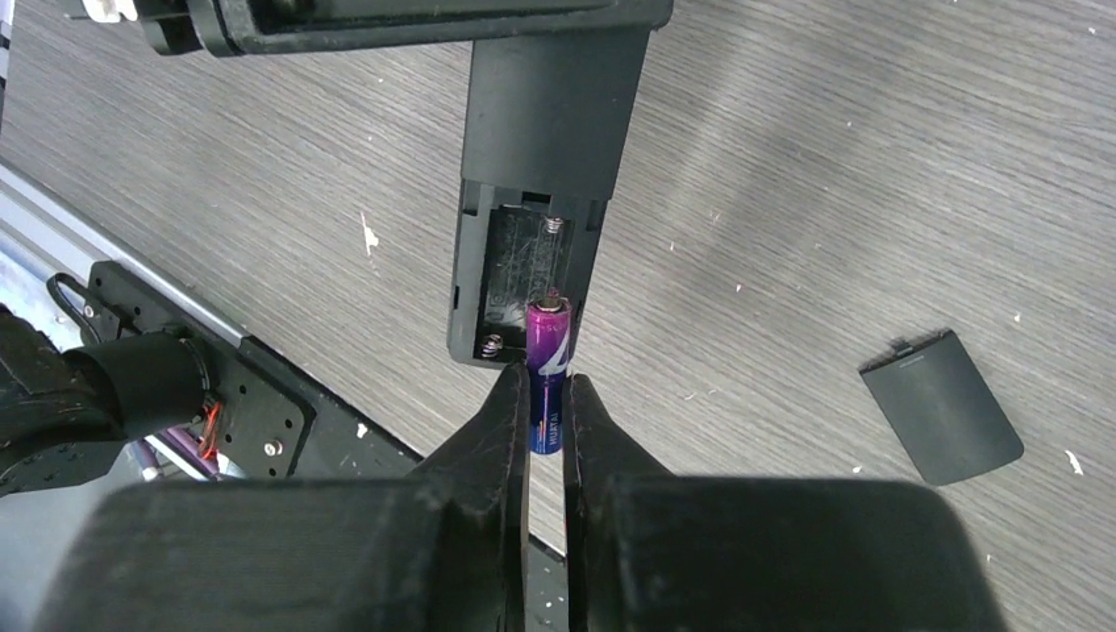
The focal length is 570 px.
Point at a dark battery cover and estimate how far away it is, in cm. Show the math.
Pixel: (928, 387)
Endpoints: (900, 341), (980, 473)
Apparent size = √((980 − 900)² + (473 − 341)²) = 154 px
Physical size ≈ 5.9 cm
Depth = focal length × physical size / apparent size = 570 × 5.9 / 154 = 21.8 cm
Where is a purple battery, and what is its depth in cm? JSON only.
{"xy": [548, 310], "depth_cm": 13.4}
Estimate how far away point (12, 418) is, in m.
0.255
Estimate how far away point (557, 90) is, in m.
0.125
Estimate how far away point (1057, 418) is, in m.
0.218
